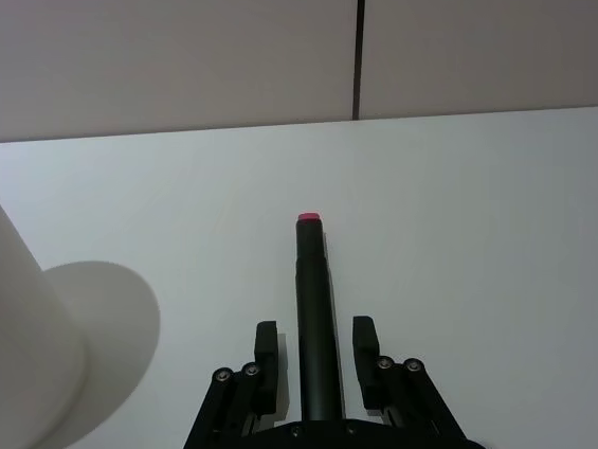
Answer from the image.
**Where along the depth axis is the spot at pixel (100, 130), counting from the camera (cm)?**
29.5

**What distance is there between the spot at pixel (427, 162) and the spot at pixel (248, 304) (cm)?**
13.8

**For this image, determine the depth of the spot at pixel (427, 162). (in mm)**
253

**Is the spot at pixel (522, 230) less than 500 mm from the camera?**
yes

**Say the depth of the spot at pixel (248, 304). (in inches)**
7.8

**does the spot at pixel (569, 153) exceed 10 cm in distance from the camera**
yes

